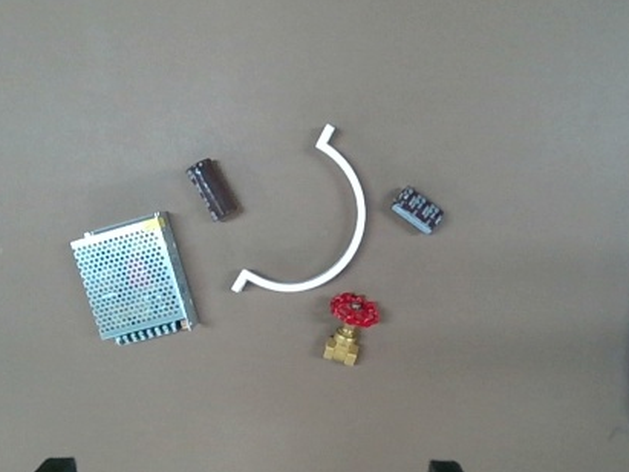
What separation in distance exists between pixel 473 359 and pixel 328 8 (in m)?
0.397

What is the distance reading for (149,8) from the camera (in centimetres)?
62.3

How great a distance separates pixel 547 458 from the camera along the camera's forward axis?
2.118 ft

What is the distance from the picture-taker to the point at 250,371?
0.652 meters

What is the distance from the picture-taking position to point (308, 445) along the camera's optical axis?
25.86 inches

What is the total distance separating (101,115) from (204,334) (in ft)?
0.859

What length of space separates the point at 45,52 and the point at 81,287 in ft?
0.839

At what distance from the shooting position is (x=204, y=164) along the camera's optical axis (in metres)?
0.620

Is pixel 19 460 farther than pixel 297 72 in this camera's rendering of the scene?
Yes

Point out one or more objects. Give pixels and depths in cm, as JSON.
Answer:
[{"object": "capacitor", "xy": [213, 190], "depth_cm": 61.5}, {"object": "metal box", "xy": [133, 278], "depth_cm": 61.4}]

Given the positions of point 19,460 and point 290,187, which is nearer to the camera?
point 290,187

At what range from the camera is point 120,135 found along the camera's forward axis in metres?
0.636

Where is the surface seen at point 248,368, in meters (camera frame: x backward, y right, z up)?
(-0.652, -0.074, -0.148)

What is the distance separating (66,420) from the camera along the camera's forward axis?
0.668 meters

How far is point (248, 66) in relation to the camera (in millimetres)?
624

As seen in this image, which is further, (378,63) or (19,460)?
(19,460)

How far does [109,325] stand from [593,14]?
586mm

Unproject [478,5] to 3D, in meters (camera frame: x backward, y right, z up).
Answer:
(-0.609, 0.163, 0.229)
